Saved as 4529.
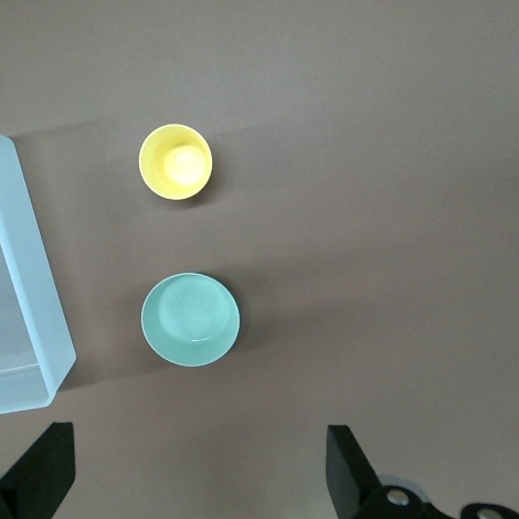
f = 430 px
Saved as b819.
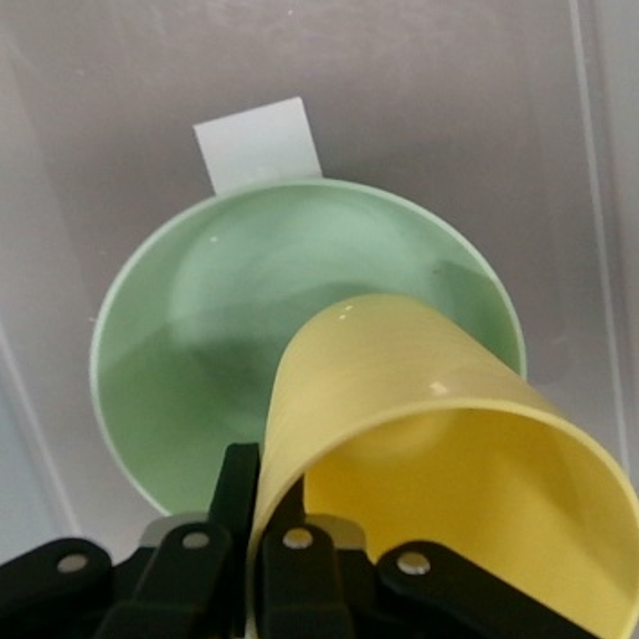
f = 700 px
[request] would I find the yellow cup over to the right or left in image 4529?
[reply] Left
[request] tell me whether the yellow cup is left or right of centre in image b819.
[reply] Right
